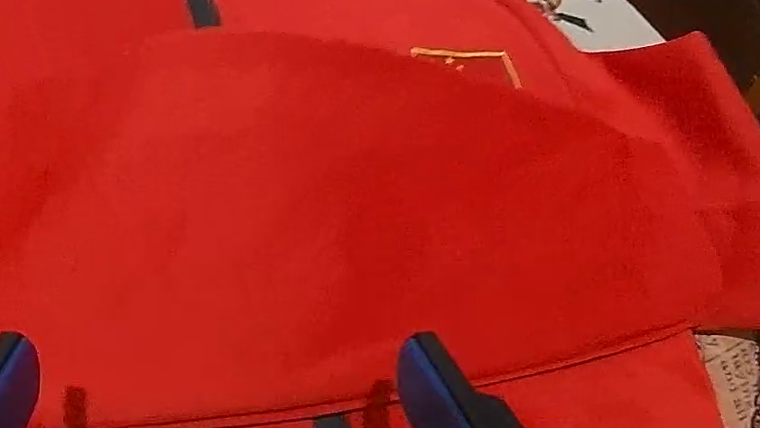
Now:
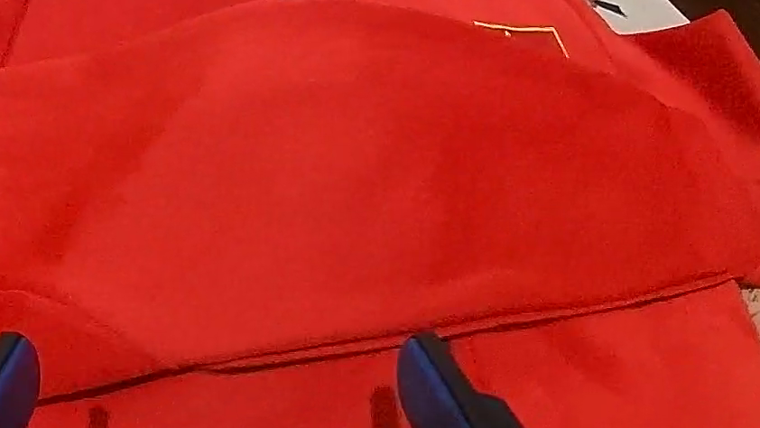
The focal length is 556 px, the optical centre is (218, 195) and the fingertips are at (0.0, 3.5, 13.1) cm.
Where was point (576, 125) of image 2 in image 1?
[527, 159]
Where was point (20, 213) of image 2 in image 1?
out of view
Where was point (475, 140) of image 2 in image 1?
[415, 176]
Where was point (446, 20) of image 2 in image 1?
[384, 47]
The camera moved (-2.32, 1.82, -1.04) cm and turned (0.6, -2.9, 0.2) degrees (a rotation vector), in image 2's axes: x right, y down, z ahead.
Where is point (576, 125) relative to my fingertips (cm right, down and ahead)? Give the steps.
Match in image 1: (527, 159)
Lens distortion: too large to triangulate
Depth by eye: about 20.9 cm
Right of the camera: about 16.0 cm
Down from the camera: about -3.1 cm
Offset = (right, down, depth) - fingertips = (16.0, -3.1, 20.9) - (0.0, 3.5, 13.1) = (16.0, -6.6, 7.8) cm
Between the fingers? no
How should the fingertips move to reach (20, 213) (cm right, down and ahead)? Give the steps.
Match in image 1: out of view, so can't triangulate
Depth by eye: about 23.3 cm
Right of the camera: about -8.7 cm
Down from the camera: about 0.8 cm
Offset = (right, down, depth) - fingertips = (-8.7, 0.8, 23.3) - (0.0, 3.5, 13.1) = (-8.7, -2.7, 10.2) cm
Between the fingers? no
